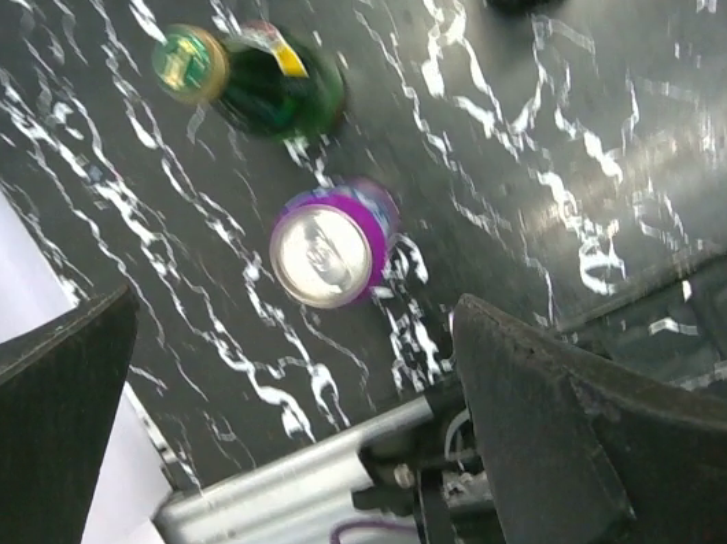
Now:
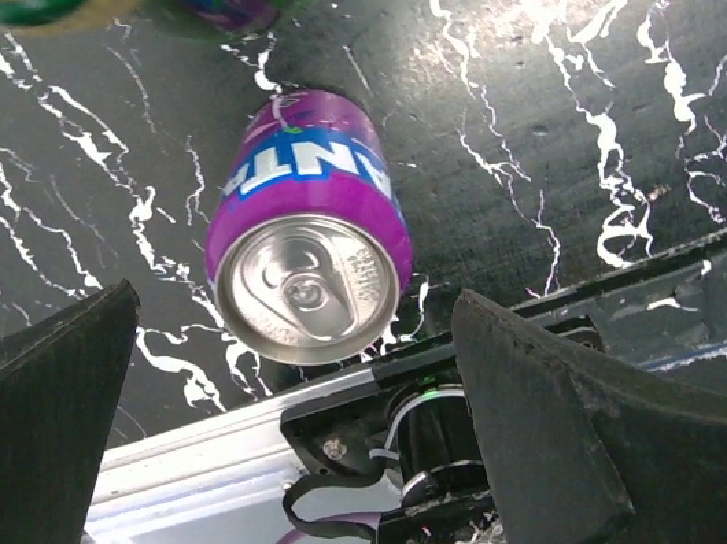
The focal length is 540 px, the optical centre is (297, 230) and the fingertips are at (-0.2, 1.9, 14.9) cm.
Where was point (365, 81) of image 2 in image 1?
[382, 170]
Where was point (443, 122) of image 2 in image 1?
[439, 191]
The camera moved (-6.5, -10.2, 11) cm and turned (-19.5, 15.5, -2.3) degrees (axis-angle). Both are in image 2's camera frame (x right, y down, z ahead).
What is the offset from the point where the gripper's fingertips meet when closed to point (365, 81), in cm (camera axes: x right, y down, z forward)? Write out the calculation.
Match in image 1: (382, 170)
Lens distortion: small
With the camera's turn undone = (382, 170) rotated by (19.5, -15.5, 2.3) degrees = (241, -31)
Disparity in x = 241 − 365 = -124 px
Pixels from centre = 241 − 297 = -56 px
Depth = (focal length × move right − pixels from centre × move ahead) / disparity = (540 × (-6.5) − (-56) × 11) / (-124) = (-3510 − (-616)) / (-124) = -2894 / (-124) = 23.3 cm
Right of the camera = (x − centre x) × depth / focal length = (365 − 297) × 23.3 / 540 = 2.9 cm
Down from the camera = (y − centre y) × depth / focal length = (81 − 230) × 23.3 / 540 = -6.4 cm
Offset = (right, down, depth) − fingertips = (2.9, -6.4, 23.3) − (-0.2, 1.9, 14.9) = (3.1, -8.3, 8.4) cm
Would closing now pinch that exact spot? no
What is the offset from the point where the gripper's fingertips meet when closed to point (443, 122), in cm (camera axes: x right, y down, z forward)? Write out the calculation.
Match in image 1: (439, 191)
Lens distortion: small
With the camera's turn undone = (439, 191) rotated by (19.5, -15.5, 2.3) degrees = (299, 1)
Disparity in x = 299 − 443 = -144 px
Pixels from centre = 299 − 297 = 2 px
Depth = (focal length × move right − pixels from centre × move ahead) / disparity = (540 × (-6.5) − 2 × 11) / (-144) = (-3510 − 22) / (-144) = -3532 / (-144) = 24.5 cm
Right of the camera = (x − centre x) × depth / focal length = (443 − 297) × 24.5 / 540 = 6.6 cm
Down from the camera = (y − centre y) × depth / focal length = (122 − 230) × 24.5 / 540 = -4.9 cm
Offset = (right, down, depth) − fingertips = (6.6, -4.9, 24.5) − (-0.2, 1.9, 14.9) = (6.8, -6.8, 9.6) cm
Would closing now pinch that exact spot? no
